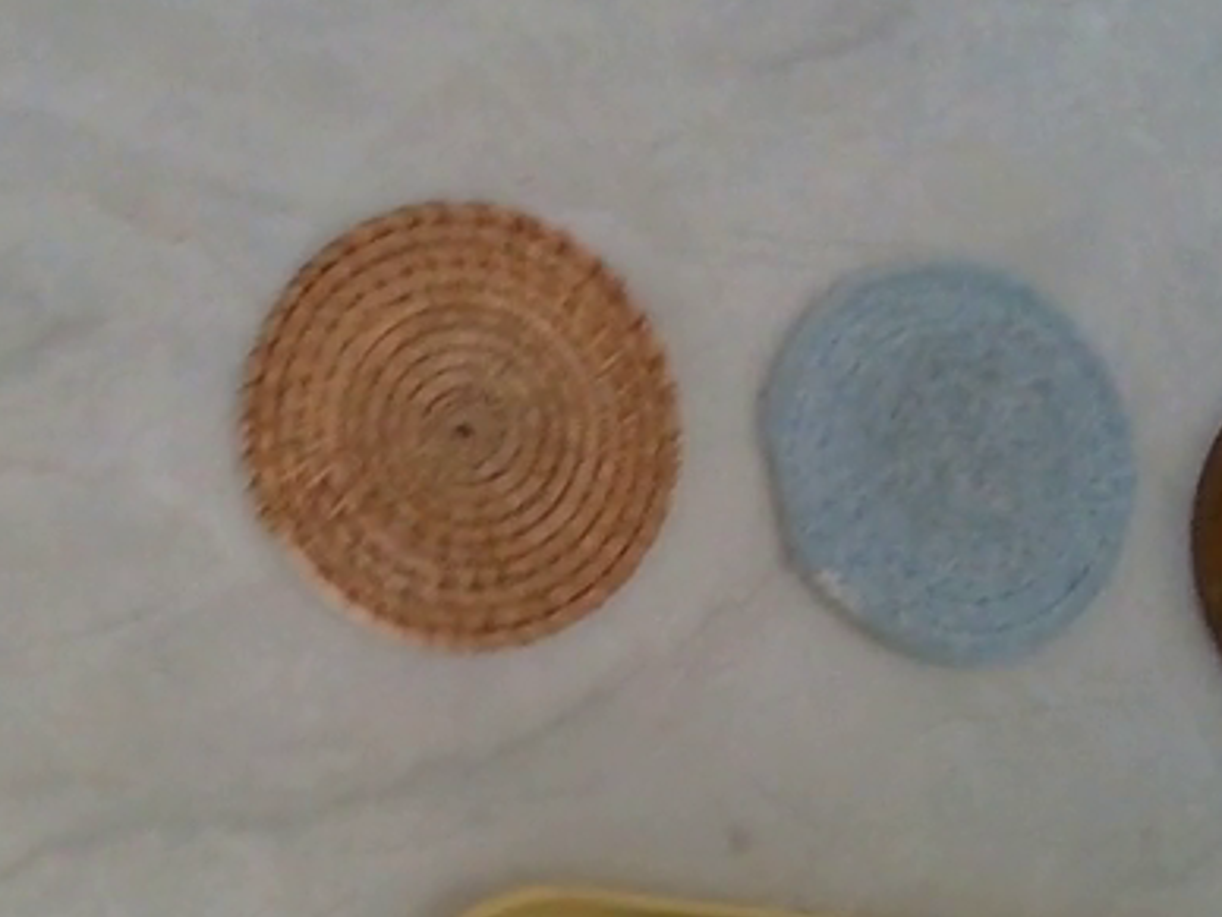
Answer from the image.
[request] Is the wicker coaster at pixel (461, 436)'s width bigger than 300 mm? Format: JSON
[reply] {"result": false}
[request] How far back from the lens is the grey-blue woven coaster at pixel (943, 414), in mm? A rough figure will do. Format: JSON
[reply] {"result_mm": 322}
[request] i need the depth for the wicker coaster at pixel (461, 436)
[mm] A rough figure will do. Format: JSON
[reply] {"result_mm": 297}
